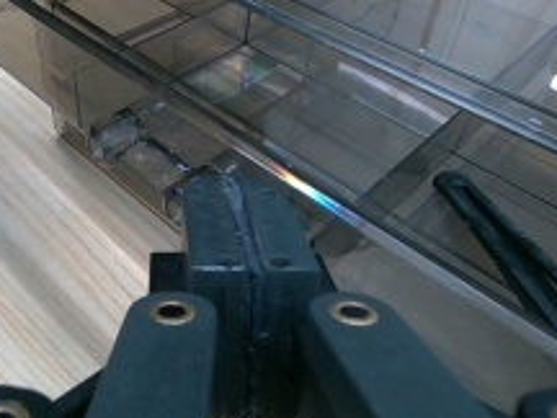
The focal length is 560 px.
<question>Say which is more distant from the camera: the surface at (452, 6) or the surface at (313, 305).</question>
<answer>surface at (452, 6)</answer>
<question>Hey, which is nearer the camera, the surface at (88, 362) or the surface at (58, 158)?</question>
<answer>surface at (88, 362)</answer>
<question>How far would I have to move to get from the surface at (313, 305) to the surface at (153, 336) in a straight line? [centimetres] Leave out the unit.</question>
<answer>2</answer>
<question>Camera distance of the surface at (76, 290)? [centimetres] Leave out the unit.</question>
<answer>19</answer>
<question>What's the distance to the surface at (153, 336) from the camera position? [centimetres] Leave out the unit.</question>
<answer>7</answer>
